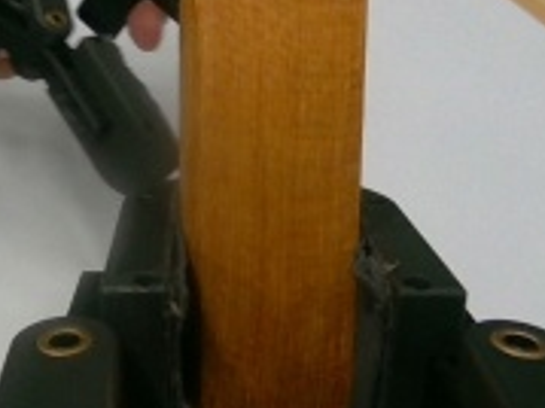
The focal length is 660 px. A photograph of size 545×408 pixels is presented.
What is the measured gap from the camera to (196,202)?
0.085 m

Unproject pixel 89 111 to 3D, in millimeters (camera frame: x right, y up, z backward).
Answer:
(-47, 24, -165)

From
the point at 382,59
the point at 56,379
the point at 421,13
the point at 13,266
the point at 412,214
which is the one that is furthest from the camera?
the point at 421,13

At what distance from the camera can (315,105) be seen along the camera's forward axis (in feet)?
0.272

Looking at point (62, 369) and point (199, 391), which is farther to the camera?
point (199, 391)

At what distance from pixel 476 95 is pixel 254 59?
347 mm

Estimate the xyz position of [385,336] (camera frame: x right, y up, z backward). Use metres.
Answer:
(0.013, -0.015, -0.079)

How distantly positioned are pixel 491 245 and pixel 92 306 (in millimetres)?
269

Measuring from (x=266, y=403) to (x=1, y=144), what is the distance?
0.883 ft

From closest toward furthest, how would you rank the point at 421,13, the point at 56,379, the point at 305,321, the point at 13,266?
the point at 56,379 → the point at 305,321 → the point at 13,266 → the point at 421,13

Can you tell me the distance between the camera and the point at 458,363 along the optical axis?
7.6 centimetres

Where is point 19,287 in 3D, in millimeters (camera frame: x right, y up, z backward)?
(-103, -34, -259)

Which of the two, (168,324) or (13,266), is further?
(13,266)

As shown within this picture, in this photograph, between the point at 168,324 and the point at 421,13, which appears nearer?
the point at 168,324

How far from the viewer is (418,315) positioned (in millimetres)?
77

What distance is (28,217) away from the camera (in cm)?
28.5

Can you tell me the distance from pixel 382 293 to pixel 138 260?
30 millimetres

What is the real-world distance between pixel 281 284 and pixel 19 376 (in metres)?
0.034

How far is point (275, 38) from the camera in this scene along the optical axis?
8.1cm

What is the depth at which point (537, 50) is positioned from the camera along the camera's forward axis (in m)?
0.451

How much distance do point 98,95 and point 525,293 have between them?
0.216m

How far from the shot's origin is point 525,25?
1.543 feet

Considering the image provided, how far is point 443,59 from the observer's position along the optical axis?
1.392 ft
